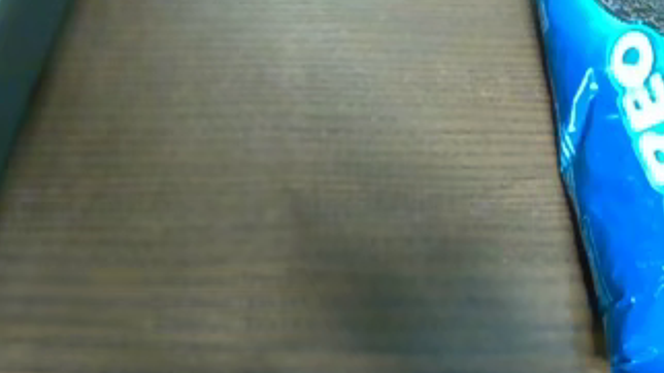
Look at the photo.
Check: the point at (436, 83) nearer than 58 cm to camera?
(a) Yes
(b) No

(a)

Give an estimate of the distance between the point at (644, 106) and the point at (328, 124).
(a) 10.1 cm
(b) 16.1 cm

(a)

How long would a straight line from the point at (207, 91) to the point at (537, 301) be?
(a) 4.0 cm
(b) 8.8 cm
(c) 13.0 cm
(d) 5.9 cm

(c)

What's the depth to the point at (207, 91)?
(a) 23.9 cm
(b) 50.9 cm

(a)

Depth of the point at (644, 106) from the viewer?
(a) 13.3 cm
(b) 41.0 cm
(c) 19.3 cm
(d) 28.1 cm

(c)

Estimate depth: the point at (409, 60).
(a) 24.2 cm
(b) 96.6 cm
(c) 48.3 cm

(a)

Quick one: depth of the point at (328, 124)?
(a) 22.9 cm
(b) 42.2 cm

(a)

